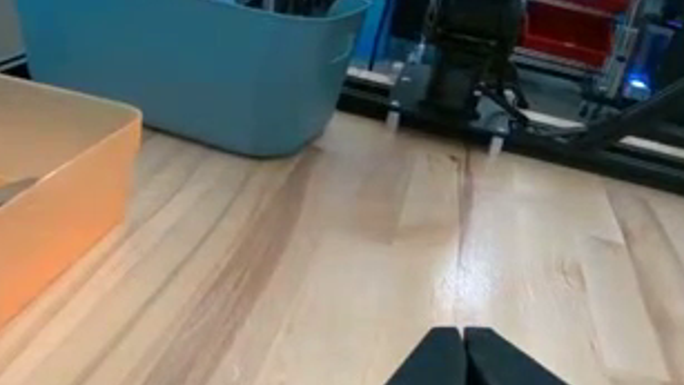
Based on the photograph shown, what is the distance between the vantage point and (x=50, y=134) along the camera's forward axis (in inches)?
18.28

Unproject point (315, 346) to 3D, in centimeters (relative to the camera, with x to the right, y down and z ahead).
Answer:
(-1.3, 8.1, 37.7)

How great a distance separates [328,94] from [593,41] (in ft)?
12.476

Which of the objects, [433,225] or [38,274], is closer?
[38,274]

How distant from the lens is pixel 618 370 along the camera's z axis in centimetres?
40.6

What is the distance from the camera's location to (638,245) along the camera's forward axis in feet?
1.912

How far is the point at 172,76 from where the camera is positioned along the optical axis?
1.884ft

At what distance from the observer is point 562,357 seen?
1.339 ft

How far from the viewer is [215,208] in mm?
502

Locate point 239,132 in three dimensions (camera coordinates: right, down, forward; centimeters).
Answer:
(-7.9, -4.6, 57.9)

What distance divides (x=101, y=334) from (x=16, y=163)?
0.174 m

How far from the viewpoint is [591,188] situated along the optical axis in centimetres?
68.9

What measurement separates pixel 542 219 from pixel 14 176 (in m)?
0.395

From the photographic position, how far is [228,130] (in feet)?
1.904

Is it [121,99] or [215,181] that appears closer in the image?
[215,181]

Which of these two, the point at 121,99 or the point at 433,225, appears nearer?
the point at 433,225

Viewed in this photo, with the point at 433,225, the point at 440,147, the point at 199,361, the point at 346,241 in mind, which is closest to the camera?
the point at 199,361

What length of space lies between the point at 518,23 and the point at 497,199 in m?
0.188

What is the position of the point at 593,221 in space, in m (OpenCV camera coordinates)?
(0.219, 0.025, 0.611)

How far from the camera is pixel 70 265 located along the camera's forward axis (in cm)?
40.4

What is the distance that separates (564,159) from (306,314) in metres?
0.437

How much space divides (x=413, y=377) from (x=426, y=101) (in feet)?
2.203

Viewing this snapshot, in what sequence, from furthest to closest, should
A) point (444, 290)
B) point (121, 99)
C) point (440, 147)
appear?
1. point (440, 147)
2. point (121, 99)
3. point (444, 290)
